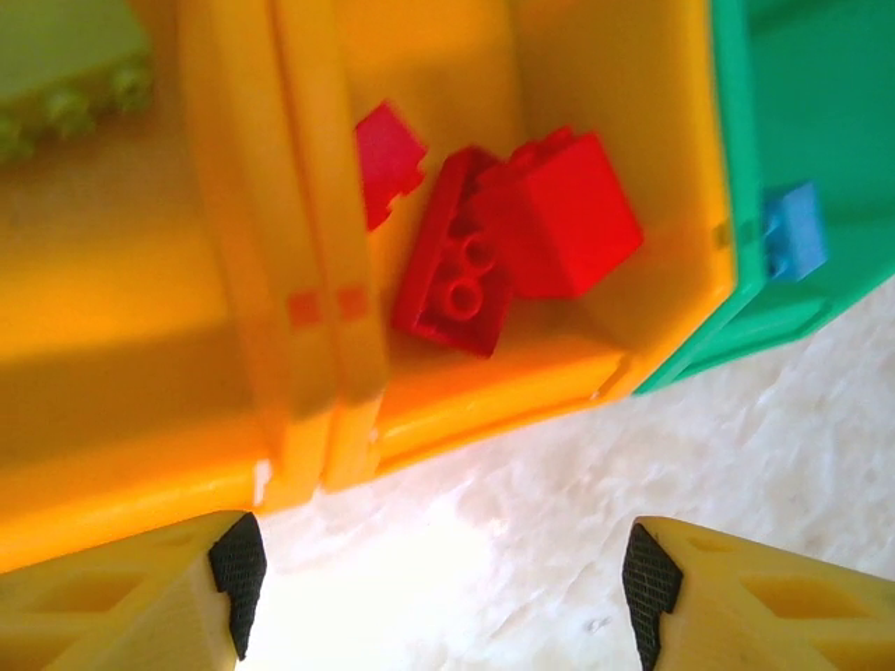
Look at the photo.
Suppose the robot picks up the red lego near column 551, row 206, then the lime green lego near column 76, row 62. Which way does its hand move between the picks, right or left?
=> left
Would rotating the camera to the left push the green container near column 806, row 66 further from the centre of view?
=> yes
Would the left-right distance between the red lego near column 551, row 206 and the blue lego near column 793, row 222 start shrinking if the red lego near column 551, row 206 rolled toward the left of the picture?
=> no
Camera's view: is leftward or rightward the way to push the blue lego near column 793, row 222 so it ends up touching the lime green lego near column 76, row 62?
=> leftward
